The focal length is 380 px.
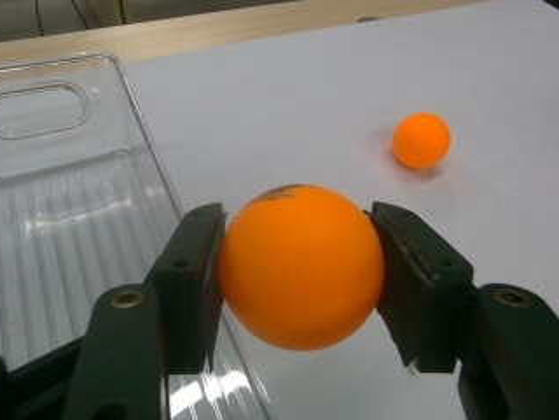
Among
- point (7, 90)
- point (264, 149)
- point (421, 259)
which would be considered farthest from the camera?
point (264, 149)

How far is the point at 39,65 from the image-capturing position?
7.68 inches

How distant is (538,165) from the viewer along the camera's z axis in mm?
317

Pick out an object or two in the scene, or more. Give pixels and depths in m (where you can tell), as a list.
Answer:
- clear tray [21,217]
- loose orange ball [421,139]: 0.268 m

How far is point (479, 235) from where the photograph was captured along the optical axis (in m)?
0.263

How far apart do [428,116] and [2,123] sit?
303 millimetres

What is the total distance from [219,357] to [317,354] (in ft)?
0.165

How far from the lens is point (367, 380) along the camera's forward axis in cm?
19.2

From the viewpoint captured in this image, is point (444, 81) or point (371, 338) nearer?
point (371, 338)

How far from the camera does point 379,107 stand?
33.4 cm

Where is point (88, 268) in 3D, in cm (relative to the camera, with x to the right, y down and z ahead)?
(-10.7, 3.3, 20.6)

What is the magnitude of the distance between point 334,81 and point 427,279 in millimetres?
308

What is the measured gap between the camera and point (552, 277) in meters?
0.250

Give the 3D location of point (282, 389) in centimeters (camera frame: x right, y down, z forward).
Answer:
(0.1, 8.7, 18.3)

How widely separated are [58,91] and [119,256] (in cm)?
16.0

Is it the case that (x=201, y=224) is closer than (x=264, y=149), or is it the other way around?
(x=201, y=224)

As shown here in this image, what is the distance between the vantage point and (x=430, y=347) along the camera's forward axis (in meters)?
0.072

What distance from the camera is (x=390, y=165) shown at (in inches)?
11.47
